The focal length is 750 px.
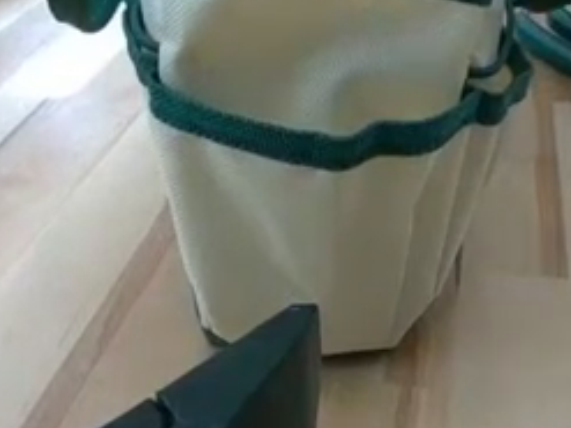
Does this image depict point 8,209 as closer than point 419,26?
No

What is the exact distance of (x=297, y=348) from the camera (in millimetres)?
92

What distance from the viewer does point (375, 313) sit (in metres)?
0.248

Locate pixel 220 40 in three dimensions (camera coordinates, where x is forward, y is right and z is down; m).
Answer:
(0.188, -0.015, -0.043)

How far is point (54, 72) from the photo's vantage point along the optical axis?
0.456 m

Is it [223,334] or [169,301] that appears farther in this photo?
[169,301]

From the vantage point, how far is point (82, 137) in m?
0.396

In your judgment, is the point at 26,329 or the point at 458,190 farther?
the point at 26,329

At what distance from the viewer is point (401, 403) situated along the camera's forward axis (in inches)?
9.74

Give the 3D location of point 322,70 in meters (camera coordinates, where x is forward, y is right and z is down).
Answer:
(0.191, 0.010, -0.036)

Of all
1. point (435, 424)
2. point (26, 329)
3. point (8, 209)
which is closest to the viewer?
point (435, 424)

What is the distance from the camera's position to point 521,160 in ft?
1.188

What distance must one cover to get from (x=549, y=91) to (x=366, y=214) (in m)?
0.250

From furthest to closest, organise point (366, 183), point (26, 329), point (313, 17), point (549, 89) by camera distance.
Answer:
point (549, 89) > point (26, 329) > point (366, 183) > point (313, 17)

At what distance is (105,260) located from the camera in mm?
316

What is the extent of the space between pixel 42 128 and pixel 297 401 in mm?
342

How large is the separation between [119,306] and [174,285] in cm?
2.2

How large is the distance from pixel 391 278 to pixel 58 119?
0.786 feet

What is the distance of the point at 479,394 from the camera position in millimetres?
247

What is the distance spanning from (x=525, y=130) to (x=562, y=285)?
0.124 metres

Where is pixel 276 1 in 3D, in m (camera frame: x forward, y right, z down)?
(0.181, -0.002, -0.051)

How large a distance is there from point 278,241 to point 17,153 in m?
0.204

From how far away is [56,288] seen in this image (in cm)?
30.5
